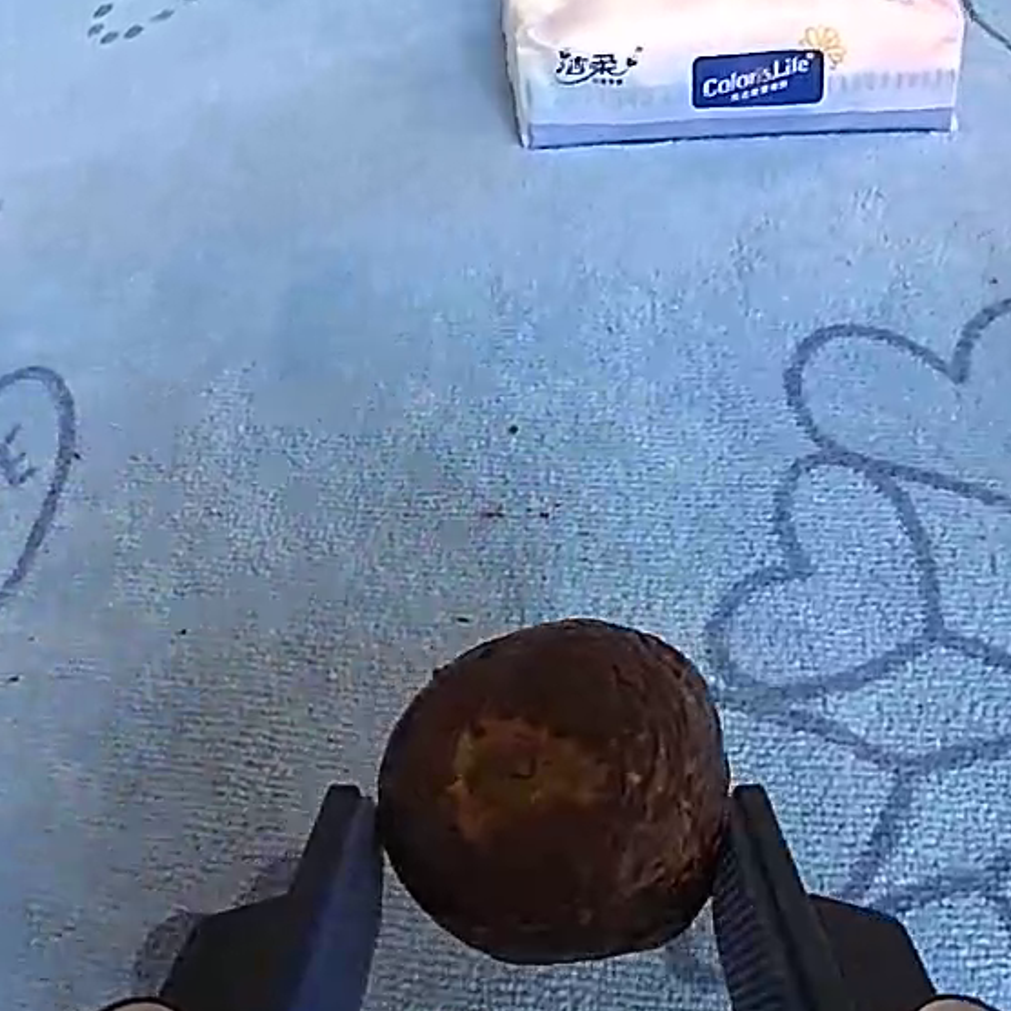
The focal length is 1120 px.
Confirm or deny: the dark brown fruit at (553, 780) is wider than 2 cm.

Yes.

